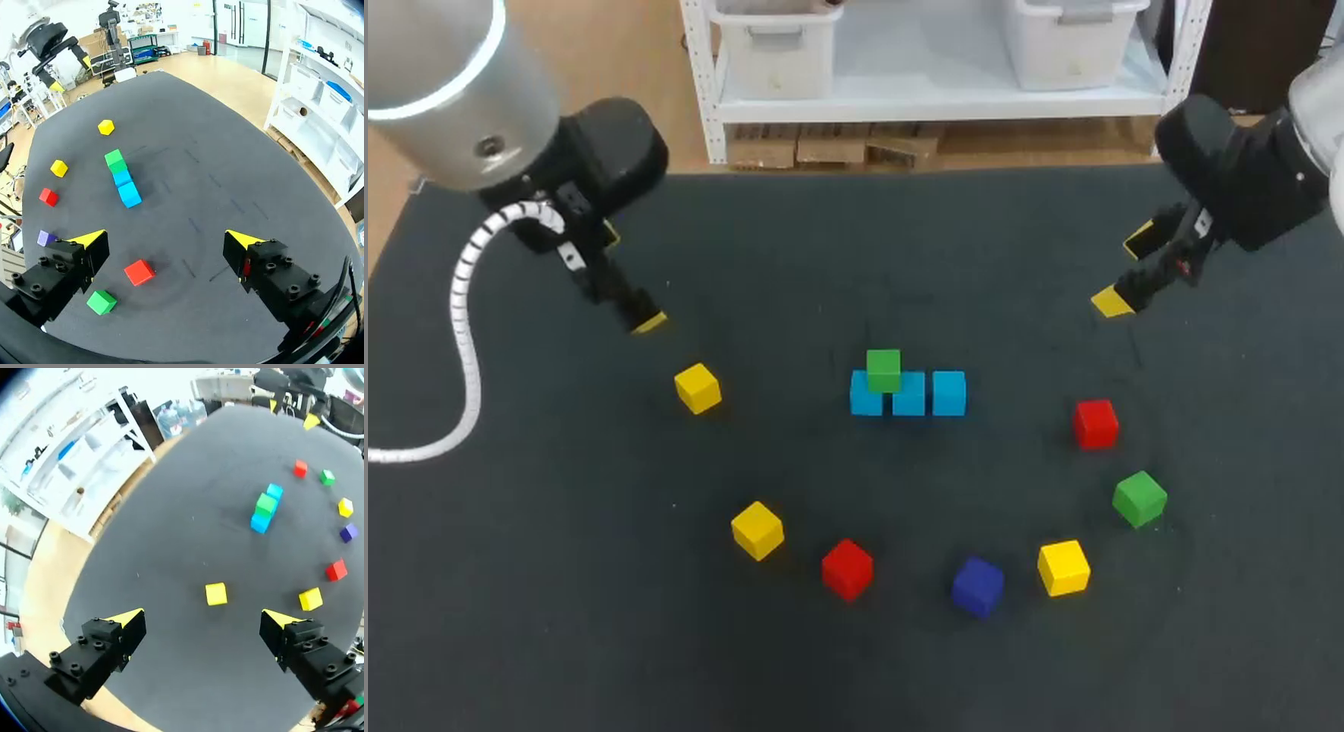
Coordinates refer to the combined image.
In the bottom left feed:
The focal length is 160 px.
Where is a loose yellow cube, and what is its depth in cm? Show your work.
Position in the image: (217, 592)
Endpoints: (215, 583), (217, 605)
Size in the image = sqrt((217 - 215)^2 + (605 - 583)^2) = 22 px
True size ≈ 3.5 cm
Depth = focal length * true size / size in the image = 160 * 3.5 / 22 = 25.5 cm
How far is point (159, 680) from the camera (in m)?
0.237
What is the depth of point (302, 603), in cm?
23.4
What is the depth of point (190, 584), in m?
0.295
